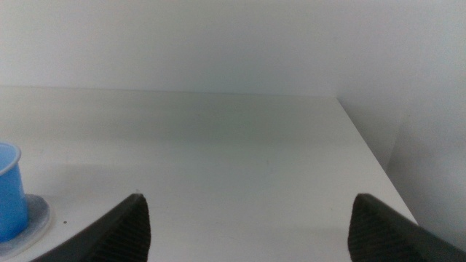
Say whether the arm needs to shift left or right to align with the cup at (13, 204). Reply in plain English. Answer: Left, as far as I can tell.
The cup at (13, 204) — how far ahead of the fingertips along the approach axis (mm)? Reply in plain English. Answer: 159 mm in the pointing direction.
